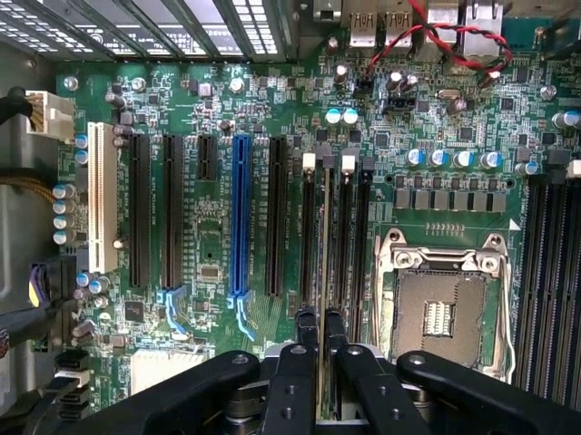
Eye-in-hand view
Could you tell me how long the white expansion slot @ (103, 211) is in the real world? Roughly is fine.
About 8 centimetres
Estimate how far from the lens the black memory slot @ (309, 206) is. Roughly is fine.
About 20 centimetres
